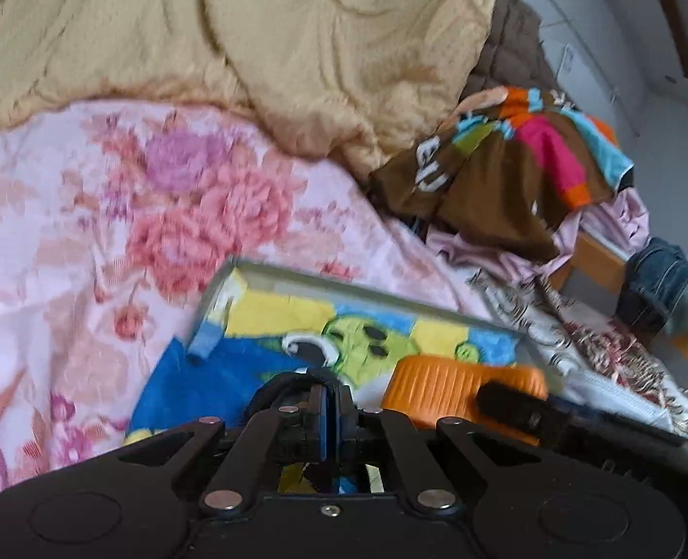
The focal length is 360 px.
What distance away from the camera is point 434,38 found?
1.940 feet

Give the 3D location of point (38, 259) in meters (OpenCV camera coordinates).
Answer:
(-0.265, -0.024, 0.235)

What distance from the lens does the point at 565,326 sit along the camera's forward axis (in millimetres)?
397

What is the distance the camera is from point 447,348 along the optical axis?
1.190ft

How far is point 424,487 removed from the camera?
6.1 centimetres

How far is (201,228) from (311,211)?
0.551ft

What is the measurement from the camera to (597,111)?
1373mm

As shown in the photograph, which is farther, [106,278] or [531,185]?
[531,185]

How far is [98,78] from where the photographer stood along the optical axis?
1.287 ft

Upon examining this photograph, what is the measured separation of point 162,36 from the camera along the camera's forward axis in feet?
1.536

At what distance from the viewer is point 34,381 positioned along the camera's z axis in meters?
0.136

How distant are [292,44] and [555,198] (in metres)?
0.590

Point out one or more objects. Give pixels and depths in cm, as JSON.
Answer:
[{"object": "tan blanket", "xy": [230, 46], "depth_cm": 53.9}, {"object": "shallow metal tray", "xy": [351, 289], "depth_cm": 36.4}, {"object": "pink floral quilt", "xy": [84, 245], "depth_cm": 28.0}, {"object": "brown multicoloured garment", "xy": [497, 177], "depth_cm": 50.6}, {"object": "bright cartoon towel", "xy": [278, 313], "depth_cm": 32.9}]

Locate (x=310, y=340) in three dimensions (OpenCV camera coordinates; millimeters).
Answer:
(-30, 53, 316)

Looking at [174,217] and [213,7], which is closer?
[174,217]

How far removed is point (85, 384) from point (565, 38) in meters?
2.109

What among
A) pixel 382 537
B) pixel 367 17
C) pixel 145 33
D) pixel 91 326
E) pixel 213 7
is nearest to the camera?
pixel 382 537

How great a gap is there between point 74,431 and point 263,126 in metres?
0.516
